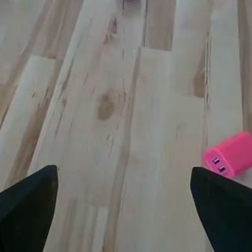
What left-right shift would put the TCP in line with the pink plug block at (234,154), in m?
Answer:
right 0.113
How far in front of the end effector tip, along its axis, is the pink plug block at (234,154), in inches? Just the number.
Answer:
4.4
